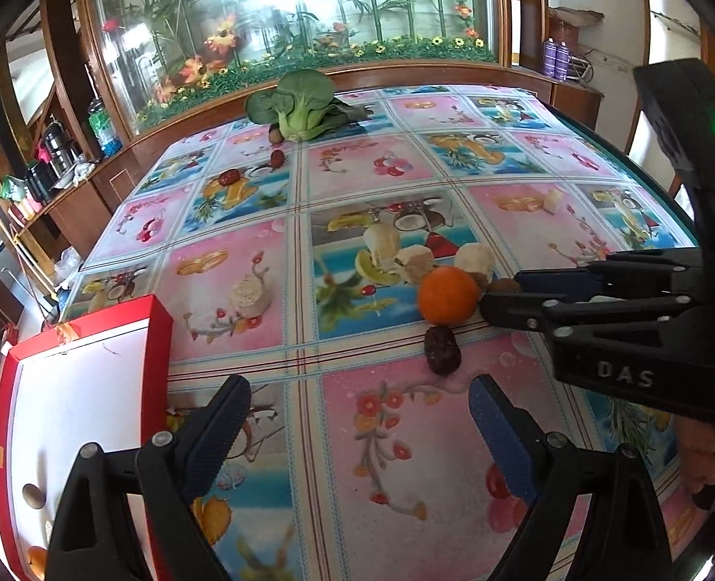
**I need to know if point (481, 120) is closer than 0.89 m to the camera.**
yes

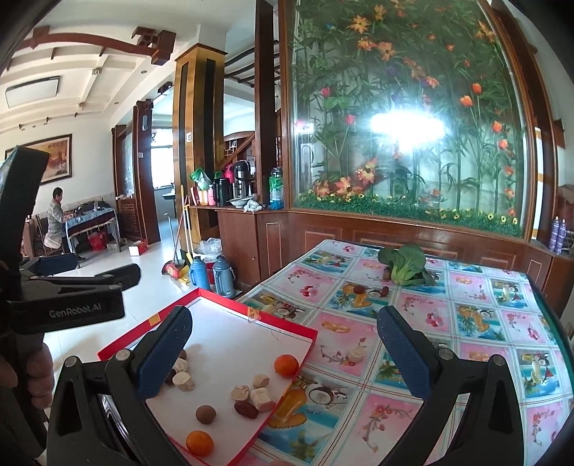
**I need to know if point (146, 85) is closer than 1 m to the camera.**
no

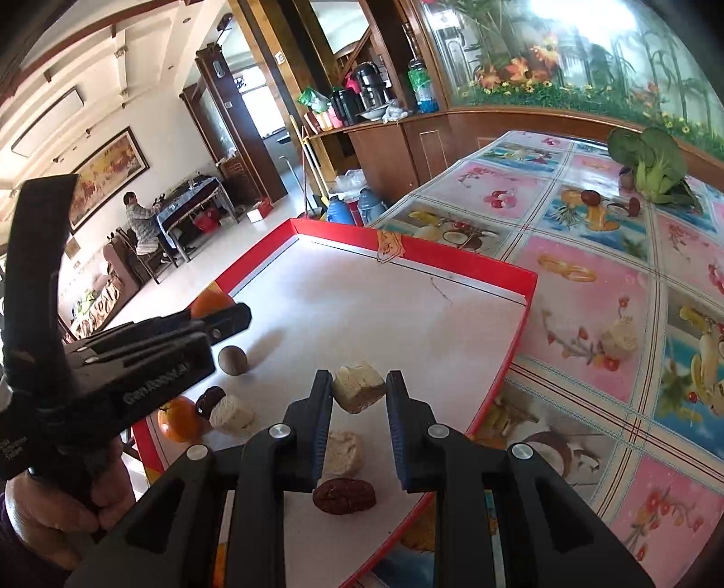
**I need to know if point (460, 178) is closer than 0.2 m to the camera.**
no

